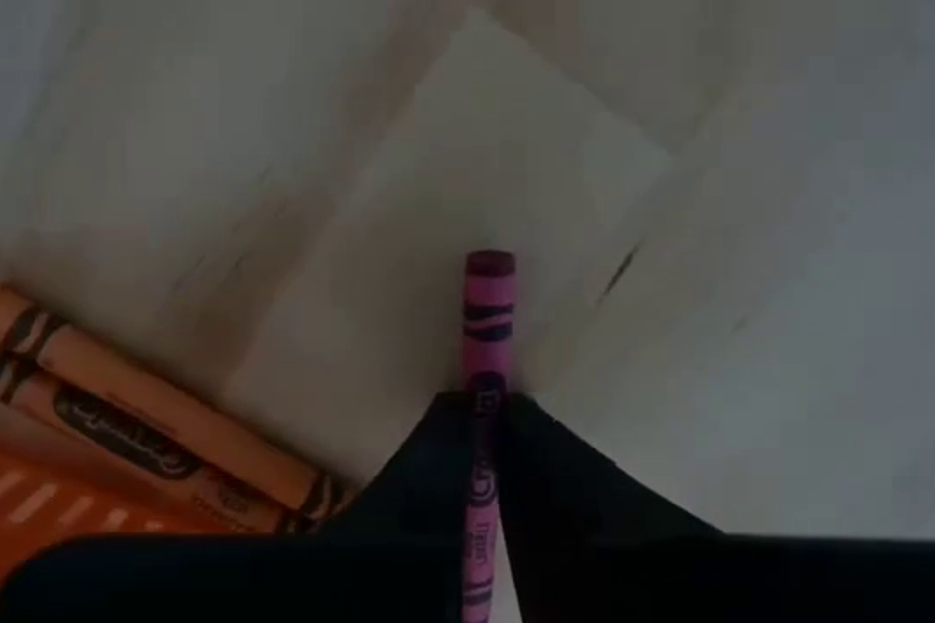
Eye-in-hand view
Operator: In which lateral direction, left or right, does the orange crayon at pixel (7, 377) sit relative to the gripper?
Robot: left
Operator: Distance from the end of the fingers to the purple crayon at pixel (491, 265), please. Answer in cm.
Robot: 3 cm
